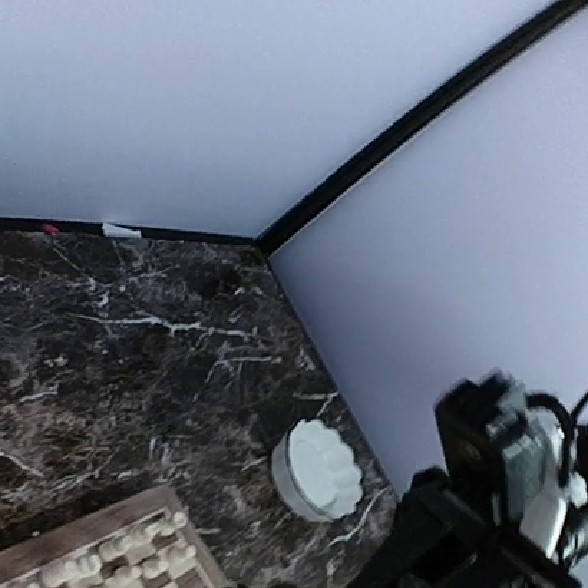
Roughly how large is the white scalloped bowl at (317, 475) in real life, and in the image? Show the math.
Actual span: about 12.8 cm
Edge pixels: (297, 425), (334, 518)
Apparent span = sqrt((334 - 297)^2 + (518 - 425)^2) = 100 px
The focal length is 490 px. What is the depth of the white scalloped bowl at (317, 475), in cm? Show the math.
Distance = focal length * actual span / apparent span = 490 * 12.8 / 100 = 62.7 cm
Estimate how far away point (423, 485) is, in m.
0.224
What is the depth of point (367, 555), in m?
0.644
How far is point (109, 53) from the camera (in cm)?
39.0
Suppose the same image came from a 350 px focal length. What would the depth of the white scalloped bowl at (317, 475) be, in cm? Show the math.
Distance = focal length * actual span / apparent span = 350 * 12.8 / 100 = 44.8 cm
